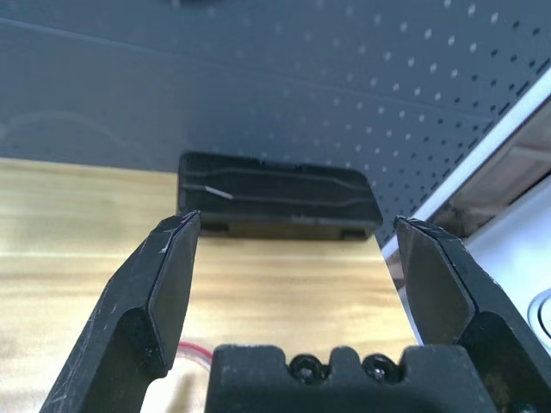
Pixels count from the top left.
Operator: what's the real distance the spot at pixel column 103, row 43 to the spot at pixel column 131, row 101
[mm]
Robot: Roughly 48 millimeters
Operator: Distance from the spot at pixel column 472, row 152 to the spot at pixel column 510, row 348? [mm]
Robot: Roughly 386 millimeters
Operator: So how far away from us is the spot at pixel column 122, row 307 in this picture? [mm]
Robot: Roughly 76 millimeters
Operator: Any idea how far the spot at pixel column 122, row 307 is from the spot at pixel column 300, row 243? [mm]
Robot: Roughly 296 millimeters
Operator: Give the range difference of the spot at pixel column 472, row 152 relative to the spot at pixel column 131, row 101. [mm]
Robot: Roughly 117 millimeters
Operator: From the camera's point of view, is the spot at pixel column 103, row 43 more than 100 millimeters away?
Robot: Yes
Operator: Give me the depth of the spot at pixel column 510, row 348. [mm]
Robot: Roughly 71 millimeters
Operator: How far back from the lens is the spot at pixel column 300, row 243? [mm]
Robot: Roughly 364 millimeters
